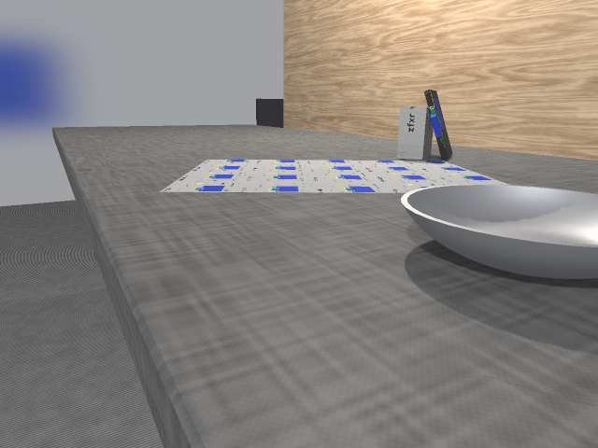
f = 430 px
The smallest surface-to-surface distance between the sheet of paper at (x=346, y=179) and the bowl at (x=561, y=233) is 0.092m.
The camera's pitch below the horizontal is 15 deg.
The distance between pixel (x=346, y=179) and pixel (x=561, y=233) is 0.208m.
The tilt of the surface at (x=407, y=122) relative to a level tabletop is 90 deg.
